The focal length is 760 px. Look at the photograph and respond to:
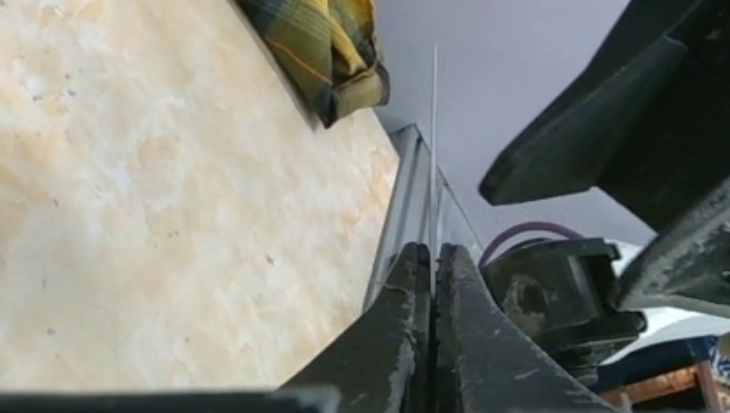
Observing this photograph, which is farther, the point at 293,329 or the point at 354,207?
the point at 354,207

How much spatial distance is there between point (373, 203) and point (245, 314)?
0.736ft

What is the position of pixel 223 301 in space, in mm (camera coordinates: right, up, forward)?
(-66, -45, 369)

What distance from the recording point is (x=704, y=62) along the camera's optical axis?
21.6 centimetres

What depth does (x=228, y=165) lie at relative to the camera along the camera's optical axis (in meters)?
0.418

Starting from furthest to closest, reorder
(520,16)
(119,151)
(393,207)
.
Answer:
(520,16) > (393,207) > (119,151)

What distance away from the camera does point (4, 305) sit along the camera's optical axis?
0.850ft

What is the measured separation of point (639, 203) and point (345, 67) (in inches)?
13.46

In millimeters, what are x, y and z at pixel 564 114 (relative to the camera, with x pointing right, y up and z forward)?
(50, 23, 185)

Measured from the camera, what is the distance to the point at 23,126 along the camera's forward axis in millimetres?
295

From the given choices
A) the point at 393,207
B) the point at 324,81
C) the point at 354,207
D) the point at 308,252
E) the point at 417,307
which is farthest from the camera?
the point at 393,207

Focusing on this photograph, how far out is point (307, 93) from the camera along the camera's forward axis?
0.527 metres

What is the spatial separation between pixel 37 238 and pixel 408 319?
0.217 meters

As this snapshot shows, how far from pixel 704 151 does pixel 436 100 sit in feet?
1.790

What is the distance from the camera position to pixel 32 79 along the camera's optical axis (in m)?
0.307

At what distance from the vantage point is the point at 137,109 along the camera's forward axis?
0.362m

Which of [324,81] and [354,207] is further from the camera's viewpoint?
[354,207]

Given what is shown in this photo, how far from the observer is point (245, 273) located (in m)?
0.395

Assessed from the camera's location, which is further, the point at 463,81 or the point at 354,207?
the point at 463,81

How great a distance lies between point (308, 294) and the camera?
0.446 meters

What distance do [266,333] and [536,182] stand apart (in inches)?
9.06

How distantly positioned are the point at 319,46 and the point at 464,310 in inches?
16.72

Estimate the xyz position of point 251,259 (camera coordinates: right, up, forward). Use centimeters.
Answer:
(-5.8, -2.7, 40.4)
